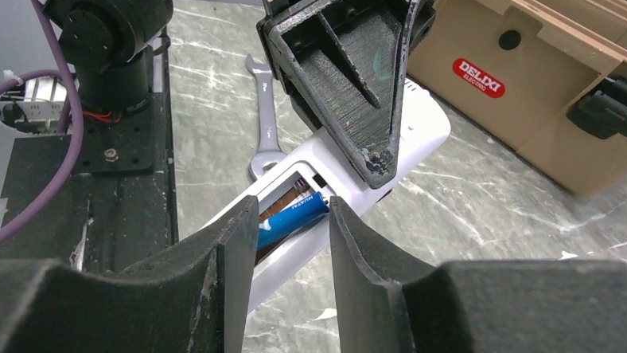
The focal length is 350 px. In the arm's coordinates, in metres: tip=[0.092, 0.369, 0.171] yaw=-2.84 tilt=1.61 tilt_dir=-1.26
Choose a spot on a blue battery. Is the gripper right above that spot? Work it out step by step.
Blue battery: pixel (278, 225)
Going straight down, the gripper lands at: (291, 205)
Error right in the image ≈ -0.004 m
Error up in the image ≈ -0.008 m
Image right, in the arm's axes = (cos(yaw), sin(yaw)) = (cos(-2.84), sin(-2.84)) = (-0.955, -0.297)
Image up, in the arm's axes = (-sin(yaw), cos(yaw)) = (0.297, -0.955)
Move = error right × image right + error up × image up = -0.004 × (-0.955, -0.297) + (-0.008) × (0.297, -0.955) = (0.001, 0.009) m
New position = tip + move = (0.092, 0.369) + (0.001, 0.009) = (0.093, 0.378) m
Length of the move = √(0.001² + 0.009²) = 0.009 m
Lined up (within 0.02 m)? 0.009 < 0.02, so yes
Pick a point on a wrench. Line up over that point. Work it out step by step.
Wrench: pixel (270, 155)
Going straight down, the gripper lands at: (291, 205)
Error right in the image ≈ 0.003 m
Error up in the image ≈ 0.165 m
Image right, in the arm's axes = (cos(yaw), sin(yaw)) = (cos(-2.84), sin(-2.84)) = (-0.955, -0.297)
Image up, in the arm's axes = (-sin(yaw), cos(yaw)) = (0.297, -0.955)
Move = error right × image right + error up × image up = 0.003 × (-0.955, -0.297) + 0.165 × (0.297, -0.955) = (0.046, -0.158) m
New position = tip + move = (0.092, 0.369) + (0.046, -0.158) = (0.138, 0.211) m
Length of the move = √(0.046² + (-0.158)²) = 0.165 m
Lined up to begin with (within 0.02 m)? 0.165 ≥ 0.02, so no
